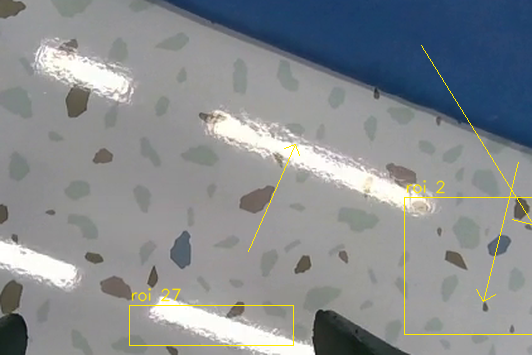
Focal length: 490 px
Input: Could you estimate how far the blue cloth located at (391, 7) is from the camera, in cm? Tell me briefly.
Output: Maybe 27.0 centimetres.
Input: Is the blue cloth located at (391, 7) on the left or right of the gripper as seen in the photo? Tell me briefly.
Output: Easy: right.
